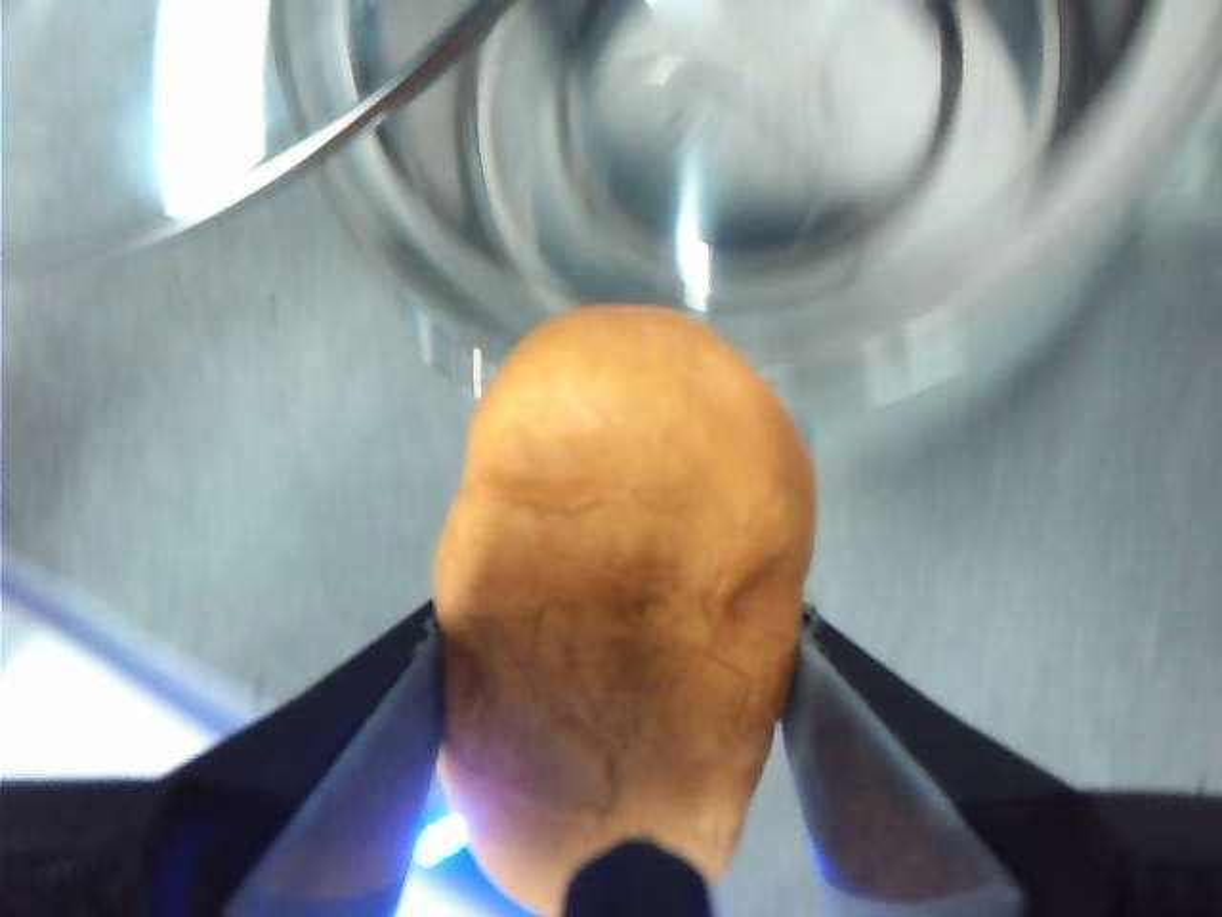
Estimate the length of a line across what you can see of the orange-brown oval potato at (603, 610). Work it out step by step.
True span ≈ 4.9 cm
Opposite edges: (435, 583), (795, 641)
Apparent span = √((795 - 435)² + (641 - 583)²) = 365 px
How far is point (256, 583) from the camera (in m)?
0.368
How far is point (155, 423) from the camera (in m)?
0.387
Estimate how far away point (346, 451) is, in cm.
36.4
